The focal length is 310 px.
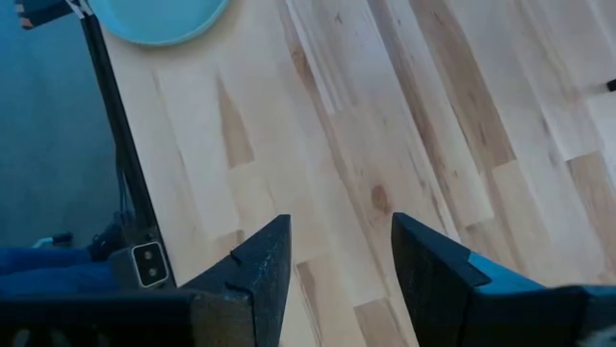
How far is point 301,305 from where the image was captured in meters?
0.343

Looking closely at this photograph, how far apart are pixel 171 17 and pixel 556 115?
456mm

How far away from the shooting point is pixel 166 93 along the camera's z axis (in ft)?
1.230

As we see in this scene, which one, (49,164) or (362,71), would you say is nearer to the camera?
(362,71)

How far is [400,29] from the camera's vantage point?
0.356 m

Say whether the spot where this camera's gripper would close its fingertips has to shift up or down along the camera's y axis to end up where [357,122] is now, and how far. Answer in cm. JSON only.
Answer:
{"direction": "up", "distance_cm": 7.6}

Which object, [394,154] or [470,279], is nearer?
[470,279]

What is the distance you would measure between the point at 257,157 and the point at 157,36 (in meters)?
0.195

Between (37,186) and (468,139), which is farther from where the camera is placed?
(37,186)

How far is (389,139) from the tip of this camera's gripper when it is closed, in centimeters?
25.7

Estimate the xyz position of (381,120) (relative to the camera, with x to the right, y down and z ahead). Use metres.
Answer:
(0.075, -0.061, 0.351)

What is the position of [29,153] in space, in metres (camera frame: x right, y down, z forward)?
(-1.144, -0.082, 1.240)

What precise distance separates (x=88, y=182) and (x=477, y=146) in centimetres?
137.2

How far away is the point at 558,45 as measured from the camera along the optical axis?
13.39 inches

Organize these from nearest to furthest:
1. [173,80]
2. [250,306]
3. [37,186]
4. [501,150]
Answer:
1. [250,306]
2. [501,150]
3. [173,80]
4. [37,186]

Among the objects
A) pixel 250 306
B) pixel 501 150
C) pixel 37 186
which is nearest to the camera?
pixel 250 306

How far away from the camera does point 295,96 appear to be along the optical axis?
1.184ft

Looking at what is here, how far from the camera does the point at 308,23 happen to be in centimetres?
36.6

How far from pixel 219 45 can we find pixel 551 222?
420 mm

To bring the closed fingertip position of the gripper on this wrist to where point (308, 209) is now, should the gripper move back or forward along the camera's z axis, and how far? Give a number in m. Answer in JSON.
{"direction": "forward", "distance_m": 0.241}

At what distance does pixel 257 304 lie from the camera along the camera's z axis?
6.1 centimetres

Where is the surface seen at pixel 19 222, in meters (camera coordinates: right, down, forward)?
(-1.163, 0.189, 1.220)

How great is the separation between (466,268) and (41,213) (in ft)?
5.245

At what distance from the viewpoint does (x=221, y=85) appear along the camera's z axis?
37.0 cm

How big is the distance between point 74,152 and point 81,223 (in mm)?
279

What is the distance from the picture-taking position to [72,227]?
3.928 ft

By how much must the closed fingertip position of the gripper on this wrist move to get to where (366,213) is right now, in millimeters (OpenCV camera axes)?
(46, 25, 235)
